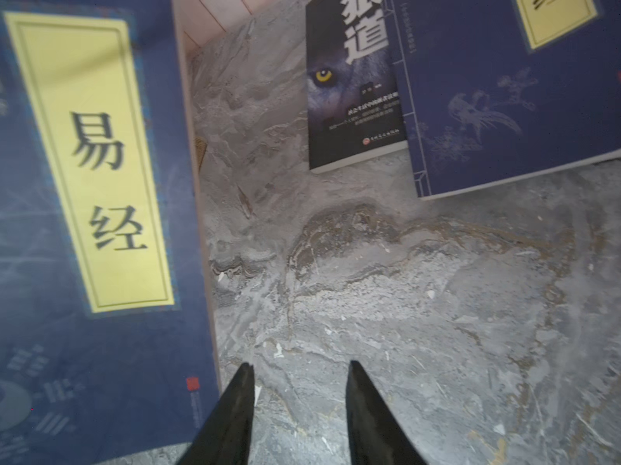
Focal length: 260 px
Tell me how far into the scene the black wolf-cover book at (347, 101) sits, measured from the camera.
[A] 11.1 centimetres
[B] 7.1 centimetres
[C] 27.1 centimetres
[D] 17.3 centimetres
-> [C] 27.1 centimetres
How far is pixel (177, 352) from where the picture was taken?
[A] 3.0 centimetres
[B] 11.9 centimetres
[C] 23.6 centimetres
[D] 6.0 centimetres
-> [B] 11.9 centimetres
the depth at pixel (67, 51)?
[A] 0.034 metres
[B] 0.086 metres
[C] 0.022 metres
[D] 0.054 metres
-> [B] 0.086 metres
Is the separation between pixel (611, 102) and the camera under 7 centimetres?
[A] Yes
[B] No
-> [B] No
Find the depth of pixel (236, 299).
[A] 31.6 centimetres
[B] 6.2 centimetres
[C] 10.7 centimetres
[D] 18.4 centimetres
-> [A] 31.6 centimetres
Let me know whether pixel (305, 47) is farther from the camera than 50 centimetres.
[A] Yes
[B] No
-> [B] No
